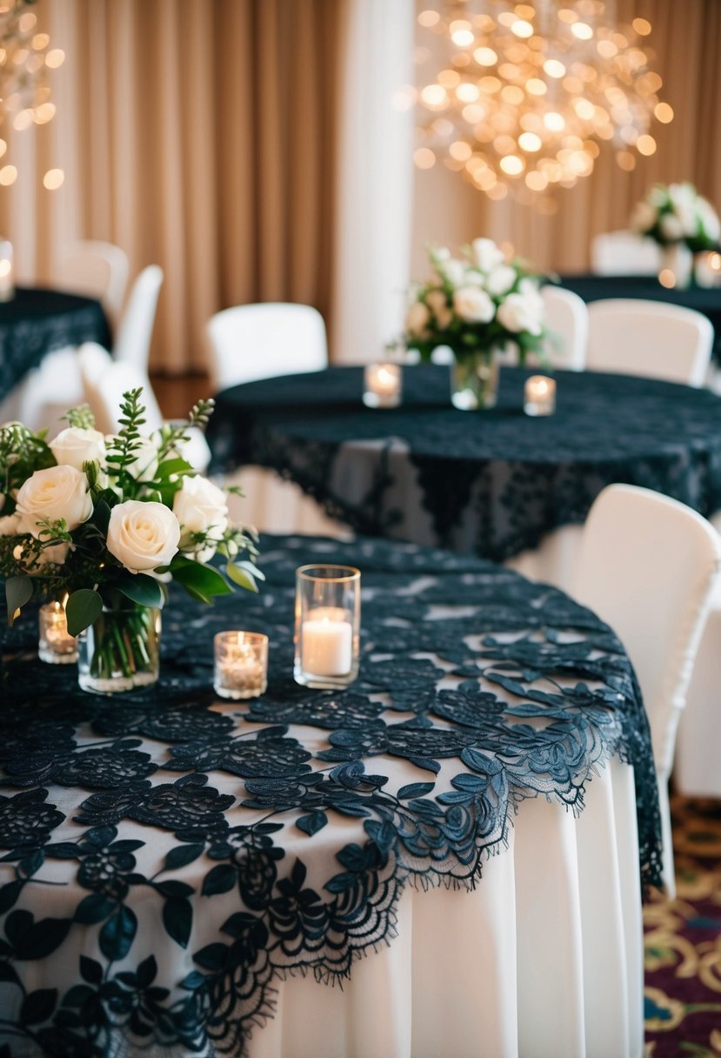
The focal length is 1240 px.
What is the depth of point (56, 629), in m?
1.759
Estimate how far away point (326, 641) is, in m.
1.674
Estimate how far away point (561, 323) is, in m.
4.824
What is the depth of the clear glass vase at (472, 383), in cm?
349.8
